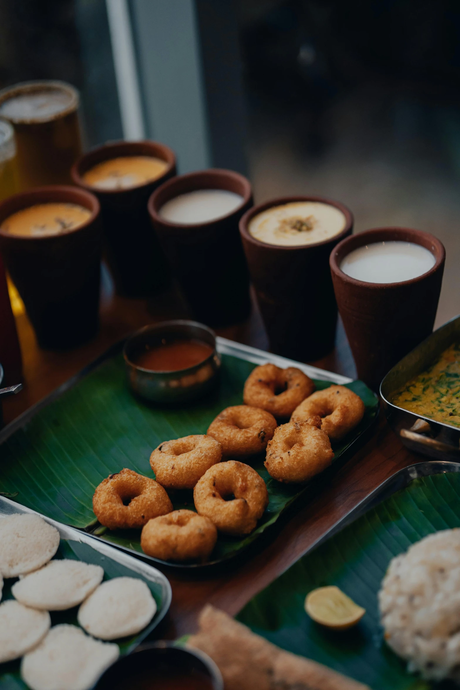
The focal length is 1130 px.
Question: Tell me the distance from the viewpoint to the brown clay rim of cup at column 290, row 201. Tell me briefly.
Answer: 32 inches.

Question: Whats the length of the round steamed rice cake at column 58, row 584
Tell me briefly.
Answer: About 2 inches, I think.

Question: What's the span of the terracotta clay cup at column 294, row 287 along its longest direction? Tell me briefly.
Answer: That's around 4 inches.

Question: need width of the donut-shaped fried snack at column 129, row 500
Tell me briefly.
Answer: The donut-shaped fried snack at column 129, row 500: about 2 inches.

